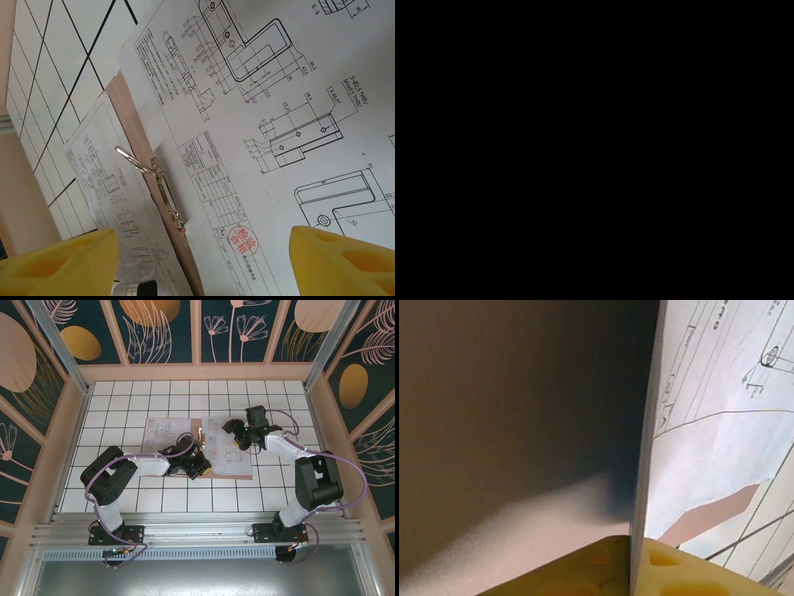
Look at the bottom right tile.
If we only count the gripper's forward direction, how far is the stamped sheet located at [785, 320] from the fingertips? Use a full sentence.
The along-axis distance from the fingertips to the stamped sheet located at [785, 320] works out to 8.4 cm.
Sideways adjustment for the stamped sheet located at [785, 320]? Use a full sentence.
Taken left-right from the claw, the stamped sheet located at [785, 320] is located 5.8 cm to the right.
